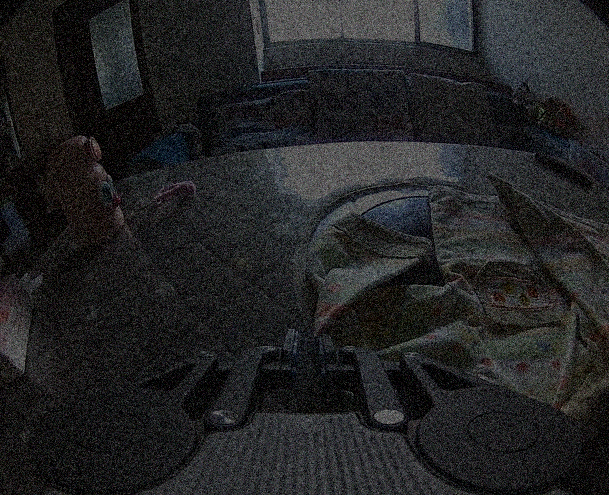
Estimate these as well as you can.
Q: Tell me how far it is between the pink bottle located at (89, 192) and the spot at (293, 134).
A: I get 135.6 centimeters.
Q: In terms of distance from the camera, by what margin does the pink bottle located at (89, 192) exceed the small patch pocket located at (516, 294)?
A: My estimate is 7.5 centimeters.
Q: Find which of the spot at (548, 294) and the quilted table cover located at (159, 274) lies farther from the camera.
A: The quilted table cover located at (159, 274) lies farther out.
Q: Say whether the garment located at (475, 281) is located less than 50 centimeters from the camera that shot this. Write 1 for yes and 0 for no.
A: 1
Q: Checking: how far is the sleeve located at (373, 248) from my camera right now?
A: Close to 25.1 centimeters.
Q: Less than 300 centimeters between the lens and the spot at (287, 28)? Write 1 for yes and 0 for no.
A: 1
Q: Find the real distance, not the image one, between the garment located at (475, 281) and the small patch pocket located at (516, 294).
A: approx 4.2 centimeters
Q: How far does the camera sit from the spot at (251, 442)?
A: 5.0 centimeters or so.
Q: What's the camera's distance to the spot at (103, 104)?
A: About 167.1 centimeters from the camera.
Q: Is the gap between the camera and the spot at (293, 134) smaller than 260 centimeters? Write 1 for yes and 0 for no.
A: 1
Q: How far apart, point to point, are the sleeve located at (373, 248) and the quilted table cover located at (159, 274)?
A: Around 20.9 centimeters.
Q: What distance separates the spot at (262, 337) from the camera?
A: Looks like 19.5 centimeters.
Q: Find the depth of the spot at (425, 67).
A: Roughly 191.7 centimeters.
